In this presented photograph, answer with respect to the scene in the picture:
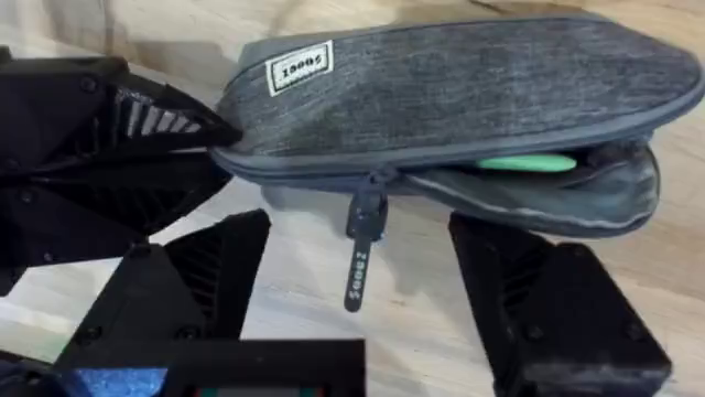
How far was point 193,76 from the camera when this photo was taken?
0.253 metres

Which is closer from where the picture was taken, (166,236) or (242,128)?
(242,128)

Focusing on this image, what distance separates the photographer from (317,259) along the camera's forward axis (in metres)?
0.299

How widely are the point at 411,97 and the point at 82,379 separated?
148mm

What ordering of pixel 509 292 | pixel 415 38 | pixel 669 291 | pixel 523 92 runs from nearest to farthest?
pixel 509 292 < pixel 523 92 < pixel 415 38 < pixel 669 291

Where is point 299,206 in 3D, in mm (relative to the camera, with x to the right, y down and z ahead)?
(-41, 10, 283)

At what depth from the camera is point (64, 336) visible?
1.149ft

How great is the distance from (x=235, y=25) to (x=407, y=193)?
0.488 ft

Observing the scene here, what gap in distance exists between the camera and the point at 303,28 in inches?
9.34

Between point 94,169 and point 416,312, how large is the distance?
0.765 feet

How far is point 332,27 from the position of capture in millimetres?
236

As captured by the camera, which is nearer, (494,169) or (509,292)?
(509,292)

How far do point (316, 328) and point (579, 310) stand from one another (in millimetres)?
244

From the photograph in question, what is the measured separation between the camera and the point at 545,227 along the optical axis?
186mm

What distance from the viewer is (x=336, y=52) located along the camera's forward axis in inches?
7.70

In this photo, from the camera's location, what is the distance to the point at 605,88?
0.164m

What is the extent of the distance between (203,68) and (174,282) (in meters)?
0.169

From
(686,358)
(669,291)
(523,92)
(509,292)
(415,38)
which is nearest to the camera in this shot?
(509,292)

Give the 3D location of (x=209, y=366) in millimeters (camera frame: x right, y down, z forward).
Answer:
(-34, 40, 93)

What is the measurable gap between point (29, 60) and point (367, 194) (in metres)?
0.149

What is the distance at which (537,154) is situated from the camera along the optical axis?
0.210 m

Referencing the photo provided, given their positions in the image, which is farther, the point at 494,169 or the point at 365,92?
the point at 494,169

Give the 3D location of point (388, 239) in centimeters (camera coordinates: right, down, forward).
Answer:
(2.2, 3.4, 28.8)
